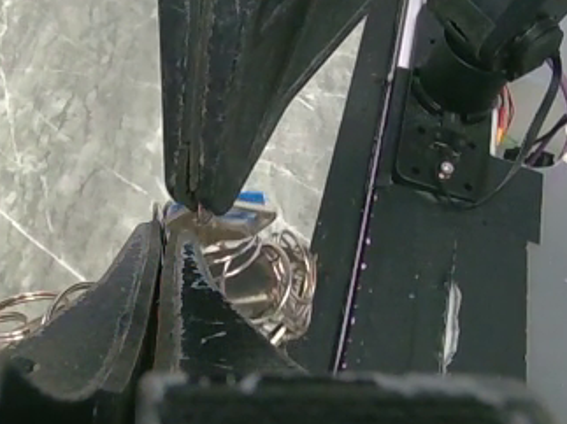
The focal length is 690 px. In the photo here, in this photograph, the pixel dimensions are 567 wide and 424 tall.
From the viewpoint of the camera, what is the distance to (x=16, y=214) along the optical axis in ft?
1.47

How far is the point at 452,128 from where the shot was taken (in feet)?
1.80

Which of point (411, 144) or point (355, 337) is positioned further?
point (411, 144)

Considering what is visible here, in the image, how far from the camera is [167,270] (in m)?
0.12

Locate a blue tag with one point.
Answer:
(246, 205)

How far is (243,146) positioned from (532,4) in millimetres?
363

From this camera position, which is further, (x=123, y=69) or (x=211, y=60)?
(x=123, y=69)

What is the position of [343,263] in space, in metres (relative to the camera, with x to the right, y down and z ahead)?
(0.040, 0.035, 0.485)

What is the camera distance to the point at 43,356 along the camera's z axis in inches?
3.09

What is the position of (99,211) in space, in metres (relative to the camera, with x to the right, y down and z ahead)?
(-0.126, 0.000, 0.462)

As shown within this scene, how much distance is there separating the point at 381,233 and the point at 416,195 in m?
0.05

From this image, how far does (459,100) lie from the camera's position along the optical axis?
1.776 feet

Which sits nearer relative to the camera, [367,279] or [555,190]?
[367,279]

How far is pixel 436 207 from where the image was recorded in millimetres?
520

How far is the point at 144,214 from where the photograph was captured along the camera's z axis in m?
0.47

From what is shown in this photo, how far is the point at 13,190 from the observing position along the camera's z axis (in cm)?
45.5

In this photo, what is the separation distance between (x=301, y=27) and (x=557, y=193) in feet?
1.48

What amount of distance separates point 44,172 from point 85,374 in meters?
0.42
